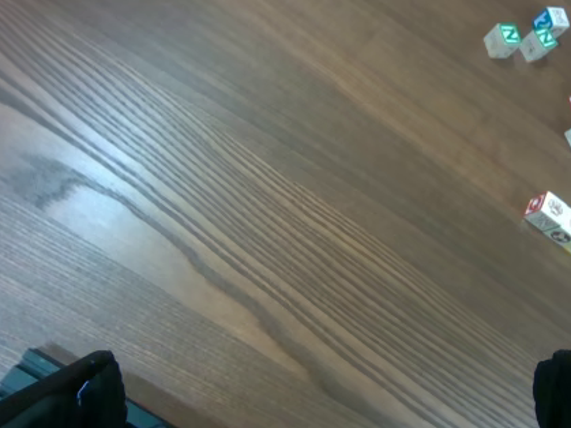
Question: At what distance from the camera does pixel <217, 48> appear? Tell me briefly.
Answer: Roughly 0.462 meters.

Question: From pixel <236, 263>, how far is pixel <489, 139>? Tell me briefly.
Answer: Around 0.334 meters.

Question: What's the camera's distance to pixel <112, 100>? Answer in a sentence.
Answer: Its depth is about 0.423 meters.

Question: Camera distance of pixel <348, 113>? Tell me briefly.
Answer: 0.474 meters from the camera.

Question: Tell me the distance between the camera and pixel <18, 153>. Answer in a sentence.
Answer: The camera is 0.393 meters from pixel <18, 153>.

Question: How far is pixel <18, 153> located from pixel <348, 113>? Tell me briefly.
Answer: roughly 0.305 meters

